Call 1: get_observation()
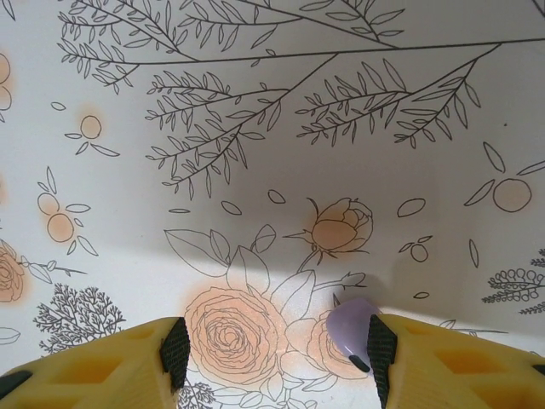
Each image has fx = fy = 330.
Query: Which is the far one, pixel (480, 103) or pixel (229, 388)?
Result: pixel (229, 388)
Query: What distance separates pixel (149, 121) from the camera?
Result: 0.109 meters
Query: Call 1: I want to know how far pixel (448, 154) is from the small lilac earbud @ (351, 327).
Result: 0.058 meters
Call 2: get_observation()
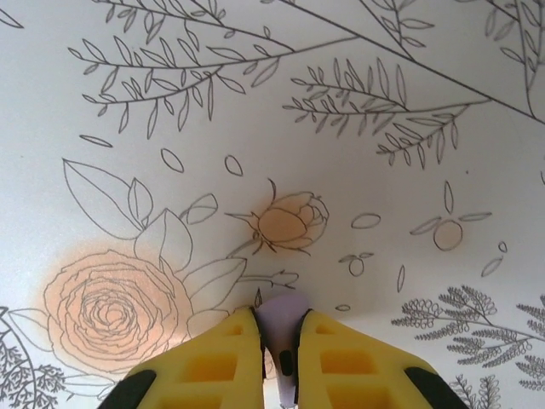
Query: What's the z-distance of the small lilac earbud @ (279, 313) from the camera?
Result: 0.094 meters
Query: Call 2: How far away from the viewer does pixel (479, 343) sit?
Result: 0.107 meters
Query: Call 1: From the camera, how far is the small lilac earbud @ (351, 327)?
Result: 0.103 meters
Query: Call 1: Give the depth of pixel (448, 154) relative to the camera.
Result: 0.090 meters
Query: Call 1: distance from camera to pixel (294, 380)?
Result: 0.117 meters
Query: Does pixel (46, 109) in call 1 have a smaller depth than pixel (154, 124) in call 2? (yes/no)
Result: no
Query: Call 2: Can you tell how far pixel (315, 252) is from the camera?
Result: 0.094 meters
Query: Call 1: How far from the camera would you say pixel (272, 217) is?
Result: 0.106 meters
